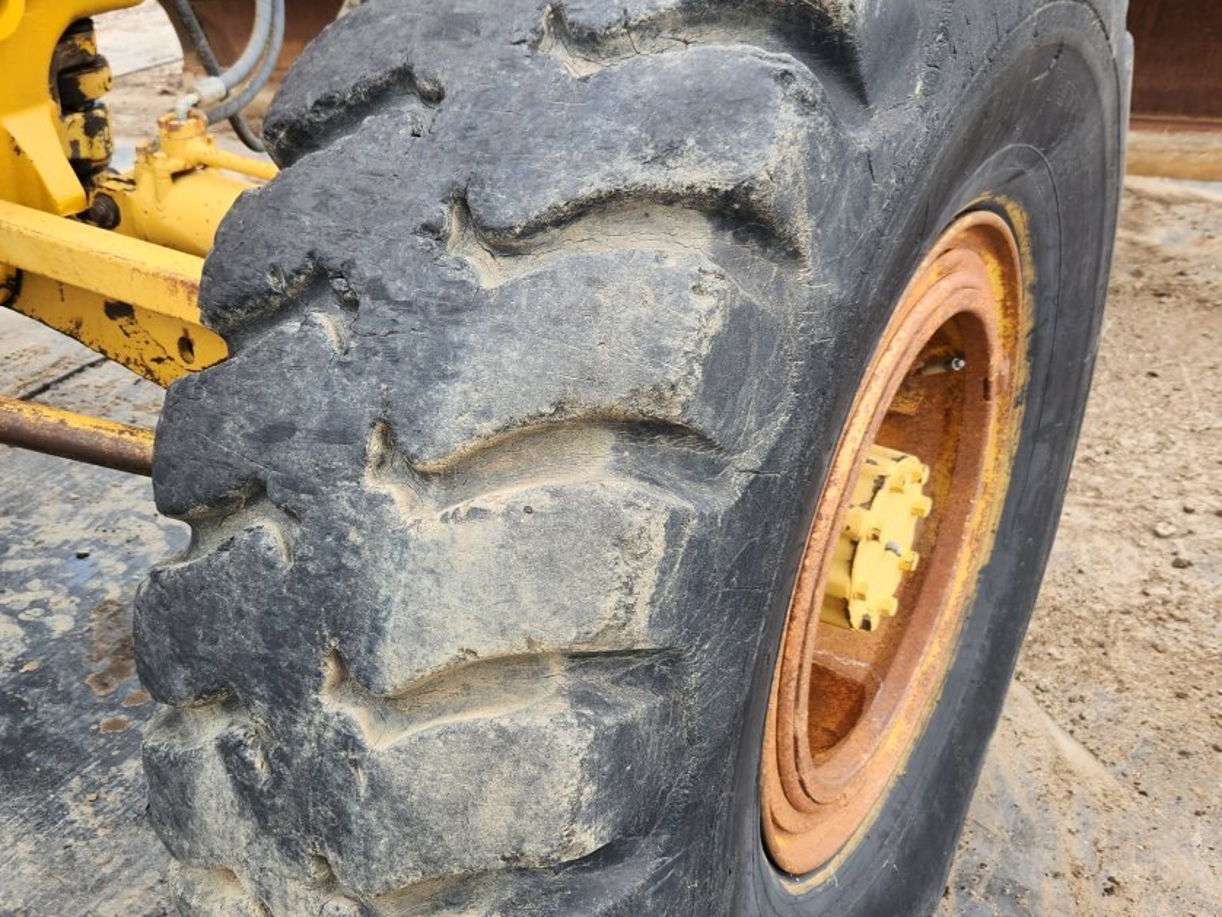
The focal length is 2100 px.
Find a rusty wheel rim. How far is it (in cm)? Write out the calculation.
Position in the image: (963, 486)
Endpoints: (796, 875), (993, 217)
Size in the image = √((993 - 796)² + (875 - 217)²) = 687 px
True size ≈ 70.5 cm
Distance from the camera = focal length · true size / size in the image = 2100 · 70.5 / 687 = 215.5 cm
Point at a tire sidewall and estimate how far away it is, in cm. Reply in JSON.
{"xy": [912, 839], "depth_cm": 215.6}
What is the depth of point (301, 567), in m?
1.60
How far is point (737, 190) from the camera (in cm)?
156.1
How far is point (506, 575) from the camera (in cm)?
155.9
